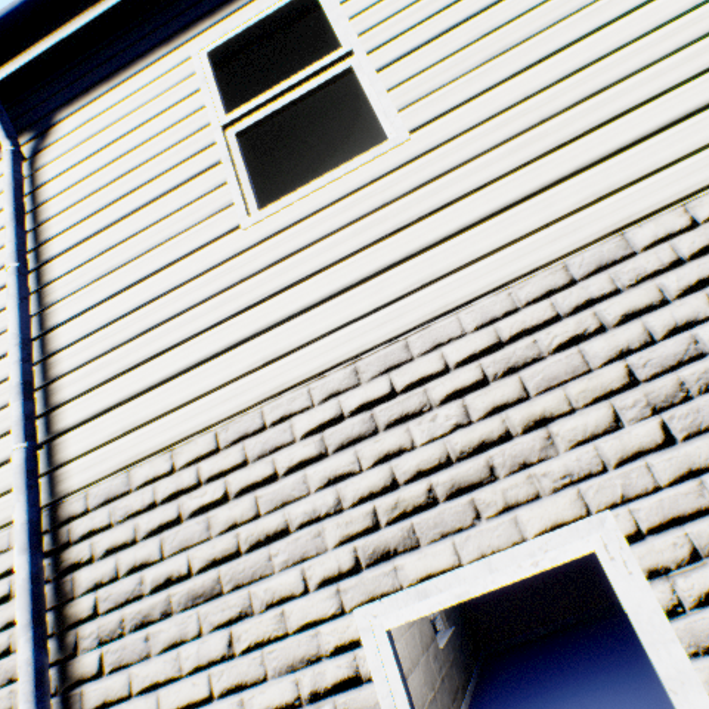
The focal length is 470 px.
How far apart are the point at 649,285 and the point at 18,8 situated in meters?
4.39

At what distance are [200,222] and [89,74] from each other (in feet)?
6.25

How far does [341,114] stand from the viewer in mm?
4805

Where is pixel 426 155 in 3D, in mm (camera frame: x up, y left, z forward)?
(1013, -367, 2308)

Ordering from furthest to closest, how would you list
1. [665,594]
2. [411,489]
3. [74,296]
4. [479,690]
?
[479,690] → [74,296] → [411,489] → [665,594]

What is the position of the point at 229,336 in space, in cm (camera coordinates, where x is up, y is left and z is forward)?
(10, 63, 247)

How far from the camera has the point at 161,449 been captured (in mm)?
2452

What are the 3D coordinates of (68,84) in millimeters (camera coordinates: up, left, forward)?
(2059, 2162, 3601)

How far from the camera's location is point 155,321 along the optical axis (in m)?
2.68

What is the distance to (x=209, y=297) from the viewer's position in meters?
2.59

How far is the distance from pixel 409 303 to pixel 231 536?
1305mm

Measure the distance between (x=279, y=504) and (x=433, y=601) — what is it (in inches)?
29.5

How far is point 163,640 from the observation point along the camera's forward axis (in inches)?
86.7

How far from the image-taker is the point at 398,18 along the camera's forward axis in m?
2.60

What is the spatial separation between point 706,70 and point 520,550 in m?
2.19

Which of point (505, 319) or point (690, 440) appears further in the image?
point (505, 319)

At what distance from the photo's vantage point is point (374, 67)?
2.57 m

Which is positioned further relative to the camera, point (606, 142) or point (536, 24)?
point (536, 24)

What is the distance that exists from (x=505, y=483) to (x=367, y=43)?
2510mm

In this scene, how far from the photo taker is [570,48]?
216 cm

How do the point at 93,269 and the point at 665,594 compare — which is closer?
the point at 665,594

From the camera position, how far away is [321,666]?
1930mm

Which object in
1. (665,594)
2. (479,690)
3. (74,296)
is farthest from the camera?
(479,690)
